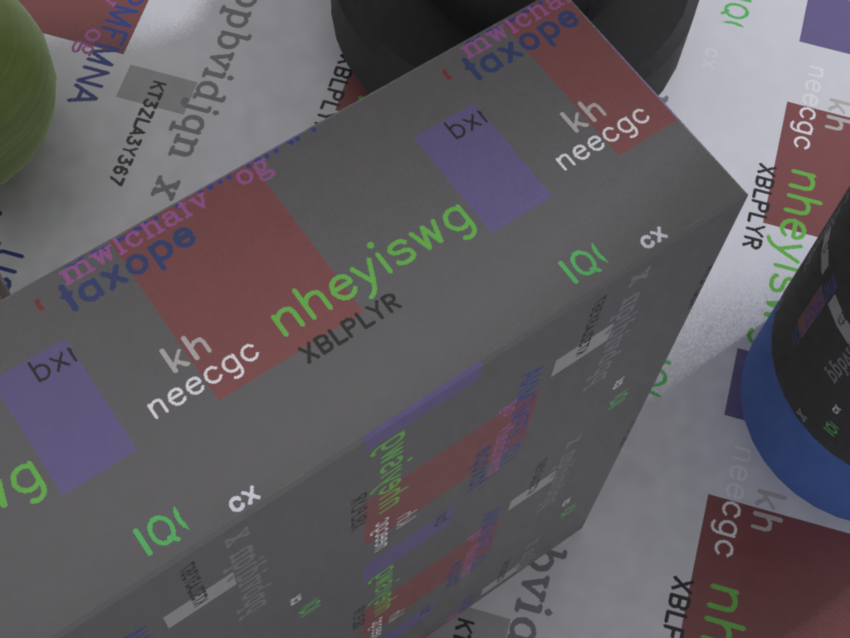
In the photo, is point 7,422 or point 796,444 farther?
point 796,444

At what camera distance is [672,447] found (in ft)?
1.547

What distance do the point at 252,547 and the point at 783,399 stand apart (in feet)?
0.793

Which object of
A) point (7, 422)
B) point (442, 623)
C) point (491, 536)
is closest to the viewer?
point (7, 422)

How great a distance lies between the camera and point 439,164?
26.1 centimetres

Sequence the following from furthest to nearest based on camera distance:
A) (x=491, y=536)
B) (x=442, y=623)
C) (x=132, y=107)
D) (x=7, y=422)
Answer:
(x=132, y=107), (x=442, y=623), (x=491, y=536), (x=7, y=422)

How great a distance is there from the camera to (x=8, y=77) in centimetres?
45.3

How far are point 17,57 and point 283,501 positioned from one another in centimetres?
27.3

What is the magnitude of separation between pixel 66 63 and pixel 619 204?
0.329m

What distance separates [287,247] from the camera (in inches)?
9.93

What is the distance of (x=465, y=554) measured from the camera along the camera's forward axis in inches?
14.61

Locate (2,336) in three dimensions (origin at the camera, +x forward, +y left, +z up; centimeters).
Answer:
(24.2, 7.4, -0.3)

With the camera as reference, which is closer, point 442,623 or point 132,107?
point 442,623

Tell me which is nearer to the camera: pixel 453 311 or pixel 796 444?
pixel 453 311

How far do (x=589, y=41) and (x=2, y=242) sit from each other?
28.8 centimetres

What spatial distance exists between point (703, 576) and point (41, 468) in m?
0.276

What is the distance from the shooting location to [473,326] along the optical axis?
24.7 cm

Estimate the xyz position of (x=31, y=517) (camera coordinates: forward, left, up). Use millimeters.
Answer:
(228, 65, -33)

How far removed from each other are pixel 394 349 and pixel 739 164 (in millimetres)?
311

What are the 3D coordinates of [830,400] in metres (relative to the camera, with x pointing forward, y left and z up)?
(0.411, -0.121, -0.024)

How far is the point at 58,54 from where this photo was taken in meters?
0.530

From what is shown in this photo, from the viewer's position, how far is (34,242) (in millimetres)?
495

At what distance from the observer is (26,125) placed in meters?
0.465
